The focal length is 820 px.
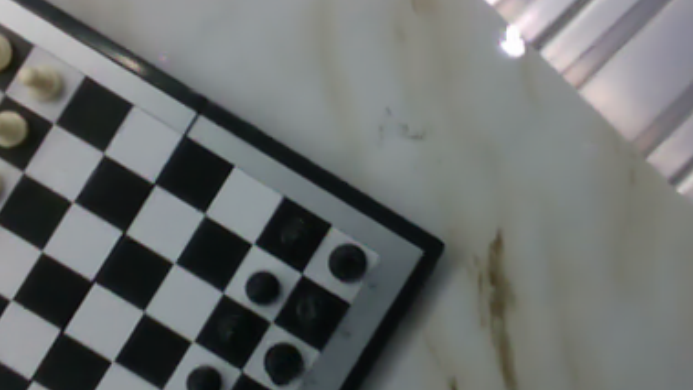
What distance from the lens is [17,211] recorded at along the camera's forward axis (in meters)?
0.318

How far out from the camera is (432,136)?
337mm

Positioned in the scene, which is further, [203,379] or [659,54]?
[659,54]

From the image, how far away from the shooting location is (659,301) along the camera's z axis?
0.340 metres

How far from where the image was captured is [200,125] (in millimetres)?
320

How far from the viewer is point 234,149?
320 millimetres

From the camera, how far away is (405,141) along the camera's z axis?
0.337m

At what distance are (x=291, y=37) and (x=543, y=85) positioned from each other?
104 mm

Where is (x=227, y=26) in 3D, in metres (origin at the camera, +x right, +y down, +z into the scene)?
(-0.048, -0.068, 0.335)

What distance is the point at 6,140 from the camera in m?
0.311

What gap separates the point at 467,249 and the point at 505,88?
2.65 inches

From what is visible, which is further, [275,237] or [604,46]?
[604,46]

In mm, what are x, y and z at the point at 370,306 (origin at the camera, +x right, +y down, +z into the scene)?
(9, 43, 322)

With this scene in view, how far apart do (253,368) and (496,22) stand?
16.9 centimetres

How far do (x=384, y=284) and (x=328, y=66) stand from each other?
0.091 meters

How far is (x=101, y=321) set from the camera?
31.8cm

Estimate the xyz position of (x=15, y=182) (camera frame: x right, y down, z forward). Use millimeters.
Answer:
(-128, -5, 318)

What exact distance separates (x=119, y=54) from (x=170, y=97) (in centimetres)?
2.6

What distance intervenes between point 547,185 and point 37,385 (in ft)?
0.712

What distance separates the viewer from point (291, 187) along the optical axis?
1.050ft
